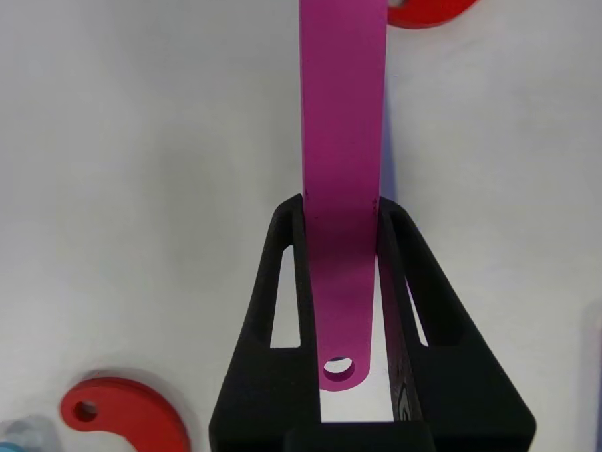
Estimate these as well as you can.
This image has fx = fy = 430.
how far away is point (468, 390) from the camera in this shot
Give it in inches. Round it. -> 3in
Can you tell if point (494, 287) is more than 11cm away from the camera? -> yep
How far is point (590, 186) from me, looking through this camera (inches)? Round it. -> 7in
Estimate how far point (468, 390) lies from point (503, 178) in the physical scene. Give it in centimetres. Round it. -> 13cm
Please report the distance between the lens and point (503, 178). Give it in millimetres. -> 179mm
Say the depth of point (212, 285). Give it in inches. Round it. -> 7in
